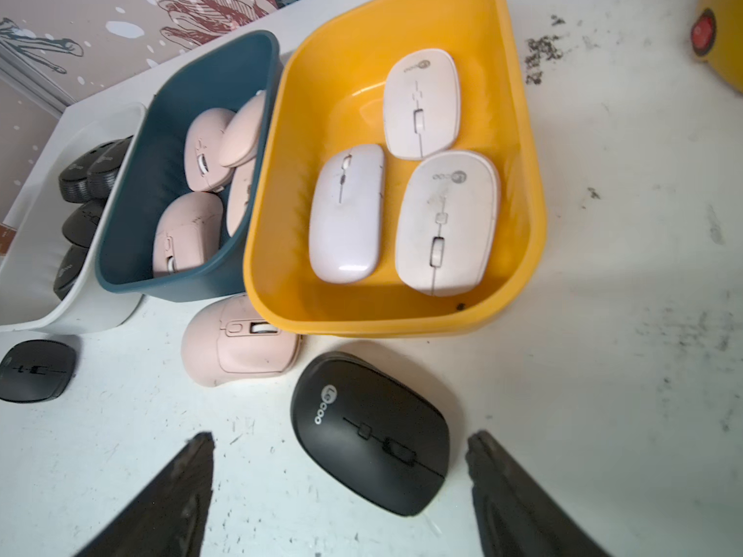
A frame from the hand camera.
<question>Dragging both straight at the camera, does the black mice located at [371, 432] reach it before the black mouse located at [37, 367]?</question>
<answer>Yes.</answer>
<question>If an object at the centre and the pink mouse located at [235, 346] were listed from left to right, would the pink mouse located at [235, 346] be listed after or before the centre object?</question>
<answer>Before.</answer>
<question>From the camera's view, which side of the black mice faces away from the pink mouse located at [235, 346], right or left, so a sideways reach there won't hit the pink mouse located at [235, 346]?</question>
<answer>Right.</answer>
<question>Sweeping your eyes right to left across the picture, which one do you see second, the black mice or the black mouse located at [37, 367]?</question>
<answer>The black mouse.</answer>
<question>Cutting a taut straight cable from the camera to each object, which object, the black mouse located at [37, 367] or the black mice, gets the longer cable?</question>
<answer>The black mouse.</answer>
